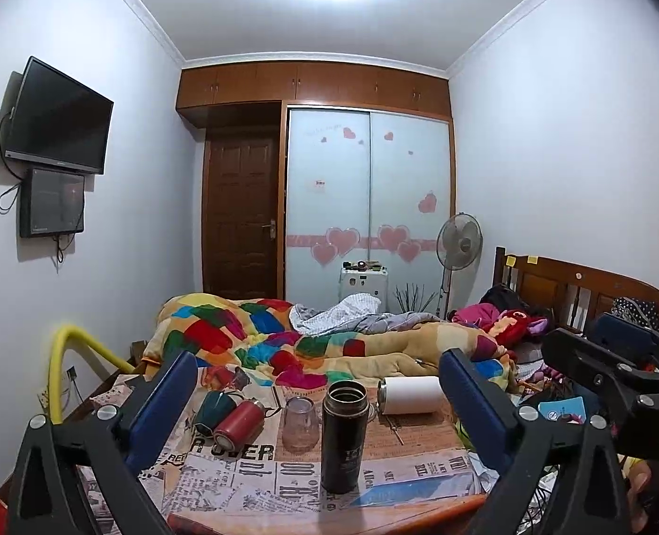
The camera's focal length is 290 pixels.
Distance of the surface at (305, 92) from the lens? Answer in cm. 218.5 cm or so.
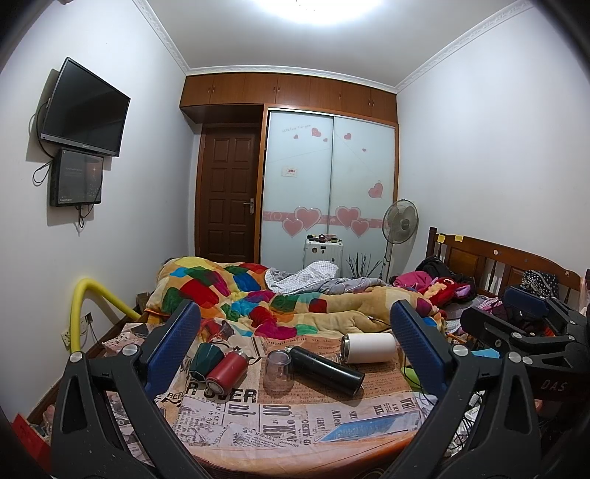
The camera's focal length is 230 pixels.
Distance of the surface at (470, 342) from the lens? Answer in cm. 73.0 cm or so.
